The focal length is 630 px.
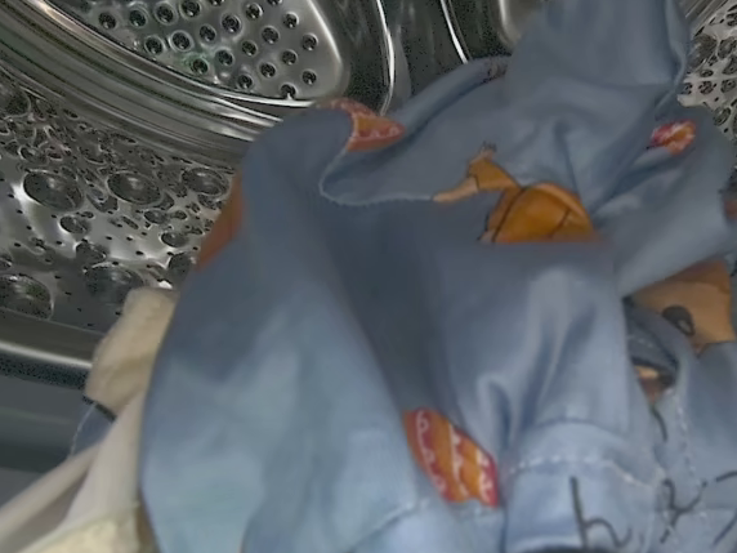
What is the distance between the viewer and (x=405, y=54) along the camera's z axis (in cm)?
42.0

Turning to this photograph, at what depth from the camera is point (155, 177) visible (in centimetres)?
39.6

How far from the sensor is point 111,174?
38.5cm

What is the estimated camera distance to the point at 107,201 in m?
0.369
